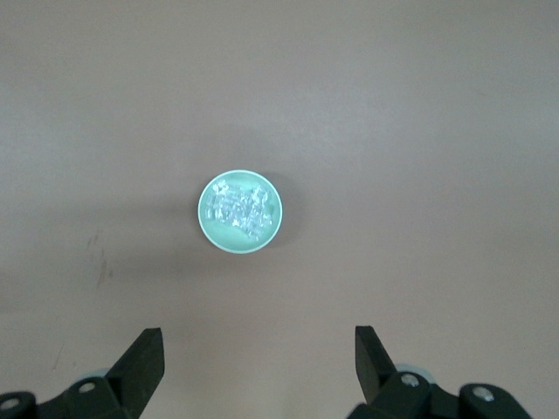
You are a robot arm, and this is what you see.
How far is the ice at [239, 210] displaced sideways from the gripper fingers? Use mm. 55 millimetres to the left or so.
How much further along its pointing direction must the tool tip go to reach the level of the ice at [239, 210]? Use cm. 41.0 centimetres or so.
